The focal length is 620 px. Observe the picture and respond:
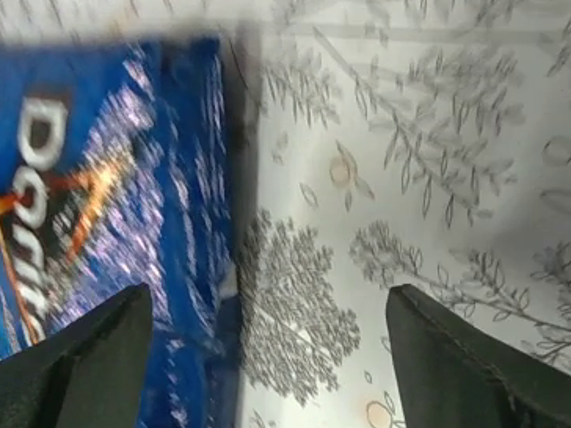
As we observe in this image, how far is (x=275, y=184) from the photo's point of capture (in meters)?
0.20

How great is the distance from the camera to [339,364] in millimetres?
188

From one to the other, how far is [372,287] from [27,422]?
0.12m

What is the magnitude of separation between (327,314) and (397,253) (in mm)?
34

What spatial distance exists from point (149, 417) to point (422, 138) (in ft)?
0.48

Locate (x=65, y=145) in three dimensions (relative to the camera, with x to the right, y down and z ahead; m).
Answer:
(-0.085, -0.027, 0.236)

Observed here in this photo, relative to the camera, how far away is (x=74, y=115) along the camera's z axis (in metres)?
0.23

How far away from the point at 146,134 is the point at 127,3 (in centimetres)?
7.3

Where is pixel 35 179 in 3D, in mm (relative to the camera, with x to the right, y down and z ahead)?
(-102, -14, 248)

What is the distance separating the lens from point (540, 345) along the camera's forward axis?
5.65 inches

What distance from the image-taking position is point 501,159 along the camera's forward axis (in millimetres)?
146

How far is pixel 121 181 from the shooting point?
0.714 ft

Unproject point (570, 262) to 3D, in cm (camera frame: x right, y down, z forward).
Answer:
(6.3, 1.1, 13.7)

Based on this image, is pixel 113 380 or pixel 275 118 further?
pixel 275 118

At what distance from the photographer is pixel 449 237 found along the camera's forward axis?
157 millimetres

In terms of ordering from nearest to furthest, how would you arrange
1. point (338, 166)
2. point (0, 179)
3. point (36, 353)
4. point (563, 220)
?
point (36, 353) → point (563, 220) → point (338, 166) → point (0, 179)

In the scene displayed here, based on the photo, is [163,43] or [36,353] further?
[163,43]

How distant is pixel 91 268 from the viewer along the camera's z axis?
0.23 m

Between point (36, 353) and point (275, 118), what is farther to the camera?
point (275, 118)

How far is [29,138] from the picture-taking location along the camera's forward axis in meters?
0.25

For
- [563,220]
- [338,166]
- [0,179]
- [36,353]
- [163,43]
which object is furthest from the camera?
[0,179]

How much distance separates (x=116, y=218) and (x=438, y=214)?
0.12 metres

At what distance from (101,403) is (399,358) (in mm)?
66
